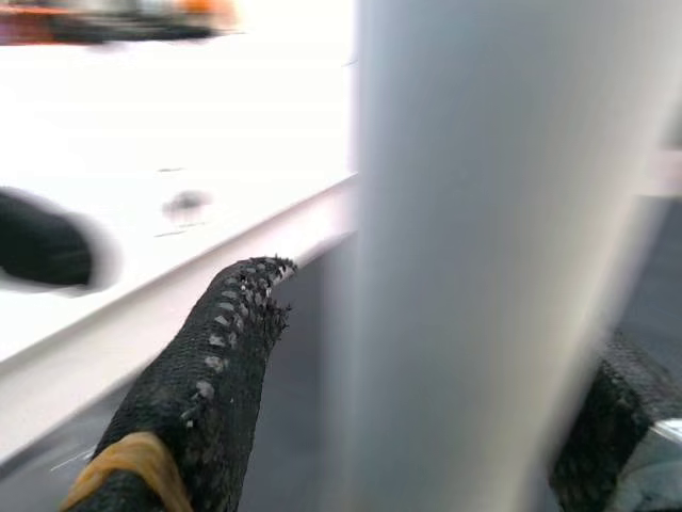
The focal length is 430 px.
Comparing how far point (21, 201) and point (574, 81) are from the camera, the nearer is point (574, 81).
Point (228, 495) sits 0.061 m from the camera.
Point (553, 127) has a depth from the camera of 0.060 m.
From where the picture was taken, point (226, 290) is about 0.076 m away.
Seen from the camera, point (524, 143) lies at a depth of 0.062 m.
The z-distance from the camera to point (612, 446) is 0.060 m.
Point (226, 290) lies at a distance from point (574, 81) of about 0.062 m.
